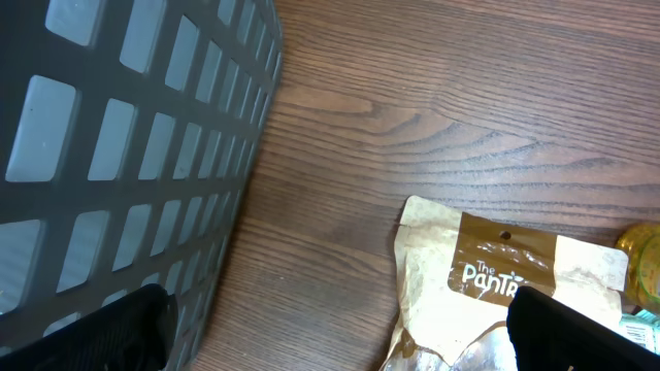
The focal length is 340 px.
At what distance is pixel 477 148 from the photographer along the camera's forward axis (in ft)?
0.871

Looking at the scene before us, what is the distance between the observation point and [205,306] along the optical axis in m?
0.278

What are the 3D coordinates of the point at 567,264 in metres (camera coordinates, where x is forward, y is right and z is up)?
(0.239, 0.170, -0.056)

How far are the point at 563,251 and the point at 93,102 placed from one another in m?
0.289

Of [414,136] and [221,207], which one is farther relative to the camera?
[414,136]

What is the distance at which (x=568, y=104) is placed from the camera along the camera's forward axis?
25.5cm

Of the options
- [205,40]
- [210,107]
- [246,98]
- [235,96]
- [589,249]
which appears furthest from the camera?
[589,249]

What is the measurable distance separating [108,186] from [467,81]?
25.4 cm

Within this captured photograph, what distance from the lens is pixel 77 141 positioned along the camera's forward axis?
95 millimetres

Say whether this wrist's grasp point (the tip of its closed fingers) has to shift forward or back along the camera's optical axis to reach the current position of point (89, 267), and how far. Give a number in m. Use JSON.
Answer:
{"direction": "forward", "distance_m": 0.021}

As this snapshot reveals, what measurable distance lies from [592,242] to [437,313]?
0.134m

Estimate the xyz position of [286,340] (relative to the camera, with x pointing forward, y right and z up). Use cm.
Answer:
(29.0, -3.9, -13.4)

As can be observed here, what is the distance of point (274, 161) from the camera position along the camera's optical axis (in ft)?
0.950

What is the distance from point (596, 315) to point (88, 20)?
30.9 cm

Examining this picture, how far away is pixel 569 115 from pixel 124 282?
0.310 metres

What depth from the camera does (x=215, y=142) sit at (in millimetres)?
191

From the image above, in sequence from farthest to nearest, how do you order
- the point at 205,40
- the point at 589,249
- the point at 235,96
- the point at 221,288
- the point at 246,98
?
the point at 221,288 → the point at 589,249 → the point at 246,98 → the point at 235,96 → the point at 205,40

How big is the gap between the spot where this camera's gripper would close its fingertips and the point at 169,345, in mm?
48

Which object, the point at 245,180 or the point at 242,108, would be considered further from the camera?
the point at 245,180

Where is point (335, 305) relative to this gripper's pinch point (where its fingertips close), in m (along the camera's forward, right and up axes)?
(0.188, 0.005, -0.067)

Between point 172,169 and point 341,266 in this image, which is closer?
point 172,169

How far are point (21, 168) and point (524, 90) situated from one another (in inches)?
11.72

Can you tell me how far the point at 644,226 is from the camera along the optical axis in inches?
9.41

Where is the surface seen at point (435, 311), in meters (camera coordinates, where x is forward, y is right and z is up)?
(0.237, 0.074, -0.089)

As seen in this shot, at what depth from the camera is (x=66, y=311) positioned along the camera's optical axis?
111 mm

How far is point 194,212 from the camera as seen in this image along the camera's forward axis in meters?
0.193

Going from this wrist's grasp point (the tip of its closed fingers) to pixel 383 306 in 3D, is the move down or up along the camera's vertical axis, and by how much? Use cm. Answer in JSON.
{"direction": "down", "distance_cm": 6.6}
